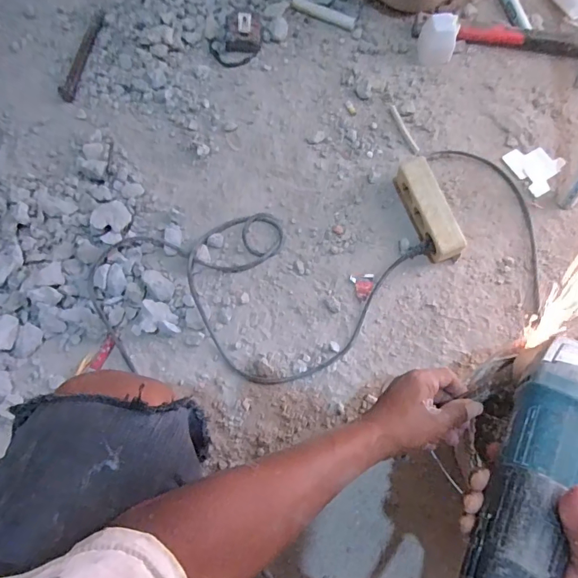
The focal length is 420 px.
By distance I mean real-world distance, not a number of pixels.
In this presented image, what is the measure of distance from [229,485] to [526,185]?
0.690 metres

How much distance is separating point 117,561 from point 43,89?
812 mm

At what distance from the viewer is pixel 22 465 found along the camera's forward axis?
10.78 inches

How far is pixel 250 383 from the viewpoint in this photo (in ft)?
2.010

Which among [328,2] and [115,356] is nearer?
[115,356]

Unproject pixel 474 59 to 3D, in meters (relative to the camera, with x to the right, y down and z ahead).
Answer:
(0.350, -0.432, 0.798)

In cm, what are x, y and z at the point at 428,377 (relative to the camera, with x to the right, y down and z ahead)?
(14.0, 8.9, 42.0)

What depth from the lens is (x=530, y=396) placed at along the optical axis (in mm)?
354

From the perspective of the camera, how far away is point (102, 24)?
0.789 metres

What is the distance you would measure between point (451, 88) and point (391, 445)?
2.221ft

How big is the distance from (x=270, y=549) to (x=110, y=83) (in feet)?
2.553

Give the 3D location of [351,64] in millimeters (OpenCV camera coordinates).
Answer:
(115, -413, 785)

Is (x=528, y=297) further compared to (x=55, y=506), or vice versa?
(x=528, y=297)

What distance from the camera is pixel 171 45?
2.513 ft

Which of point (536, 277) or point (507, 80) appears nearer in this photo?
point (536, 277)

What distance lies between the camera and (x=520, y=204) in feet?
2.307

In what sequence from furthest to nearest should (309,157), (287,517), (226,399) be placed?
(309,157) > (226,399) > (287,517)

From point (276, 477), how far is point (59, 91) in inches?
30.34

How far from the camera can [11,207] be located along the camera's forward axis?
0.661 metres

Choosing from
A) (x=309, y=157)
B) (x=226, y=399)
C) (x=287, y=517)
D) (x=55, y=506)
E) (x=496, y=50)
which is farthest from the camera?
(x=496, y=50)

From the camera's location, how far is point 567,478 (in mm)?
308

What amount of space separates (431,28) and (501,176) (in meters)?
0.291

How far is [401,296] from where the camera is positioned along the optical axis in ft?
2.143
